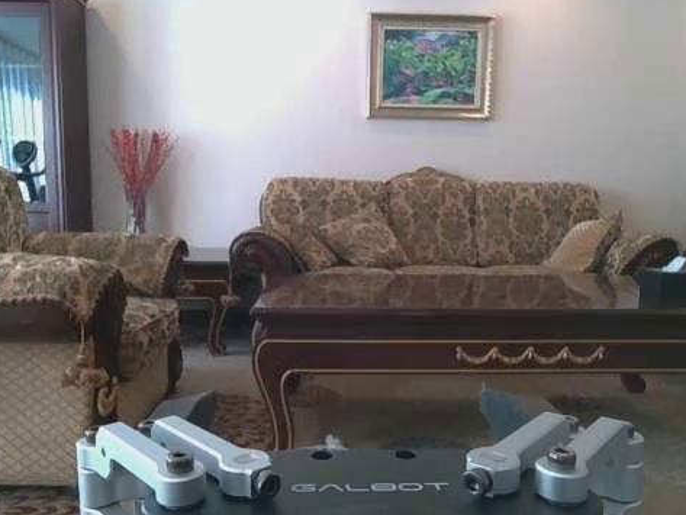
- Tell me the distance between the camera and the point at (402, 347). Report lengths in cm.
- 171 cm.
- Distance between the point at (254, 79) and the point at (412, 179) please
Report lengths in cm.
- 118 cm.
- Distance of the point at (254, 79) from the lens (cm)?
- 362 cm.
- Depth to the point at (402, 128), please. Report lengths in cm.
- 370 cm.
- What distance separates the point at (412, 179) from the camera (cm)?
- 353 cm.
- depth of the point at (412, 306)
Report lengths in cm.
- 170 cm.
- Depth of the point at (369, 202) from the viewer (cm)?
- 342 cm.
- How far is the point at (5, 293) from where the picture was taken (cm)?
- 129 cm.
